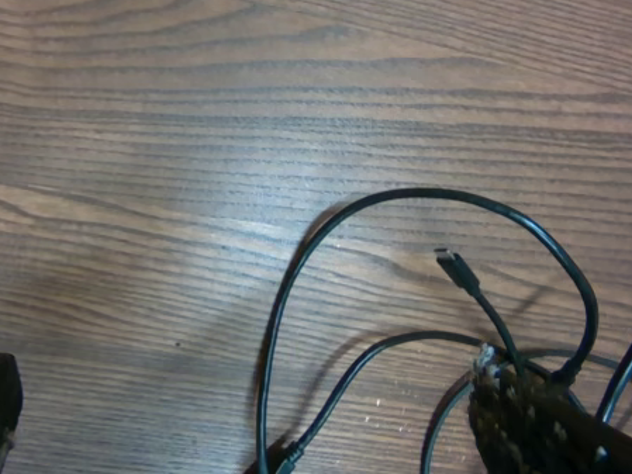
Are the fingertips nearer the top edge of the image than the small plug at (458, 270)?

no

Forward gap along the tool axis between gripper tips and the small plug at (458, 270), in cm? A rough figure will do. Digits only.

15

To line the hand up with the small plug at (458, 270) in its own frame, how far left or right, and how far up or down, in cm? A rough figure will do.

right: 12, down: 7

